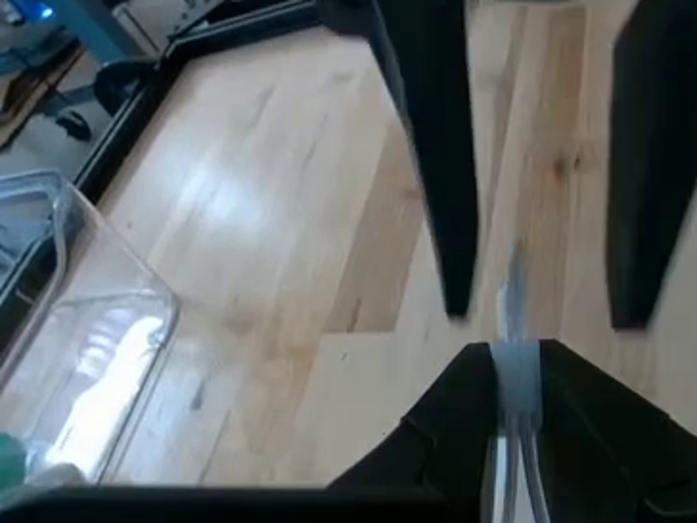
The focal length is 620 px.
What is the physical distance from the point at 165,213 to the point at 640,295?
0.452 m

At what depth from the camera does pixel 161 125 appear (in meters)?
0.608

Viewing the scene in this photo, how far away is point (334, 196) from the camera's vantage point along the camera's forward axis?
0.426 m

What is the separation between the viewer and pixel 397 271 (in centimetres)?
35.6

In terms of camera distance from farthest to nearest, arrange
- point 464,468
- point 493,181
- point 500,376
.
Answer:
point 493,181 > point 500,376 > point 464,468

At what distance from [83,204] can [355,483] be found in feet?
1.193

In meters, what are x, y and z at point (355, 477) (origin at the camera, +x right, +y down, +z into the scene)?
(0.001, 0.022, 0.063)

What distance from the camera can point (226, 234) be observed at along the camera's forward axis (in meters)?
0.456

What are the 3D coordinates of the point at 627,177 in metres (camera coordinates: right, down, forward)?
(0.049, -0.015, 0.103)

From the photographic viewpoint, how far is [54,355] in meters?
0.460

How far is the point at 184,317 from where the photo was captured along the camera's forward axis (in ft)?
1.385

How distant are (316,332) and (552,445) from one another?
278mm

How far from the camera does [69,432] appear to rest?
40.5 centimetres

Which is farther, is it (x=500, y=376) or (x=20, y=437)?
(x=20, y=437)

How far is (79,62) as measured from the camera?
1.890 m

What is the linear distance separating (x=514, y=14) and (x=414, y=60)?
0.404 meters

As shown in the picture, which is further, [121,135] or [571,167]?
[121,135]

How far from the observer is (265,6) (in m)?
0.647

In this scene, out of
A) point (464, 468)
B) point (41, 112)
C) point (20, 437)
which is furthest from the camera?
point (41, 112)

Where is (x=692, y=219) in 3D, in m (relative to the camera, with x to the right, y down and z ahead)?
(0.169, -0.021, 0.283)

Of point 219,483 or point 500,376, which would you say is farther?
point 219,483

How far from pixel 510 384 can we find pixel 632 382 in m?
0.188

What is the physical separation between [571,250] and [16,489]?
1.060 feet
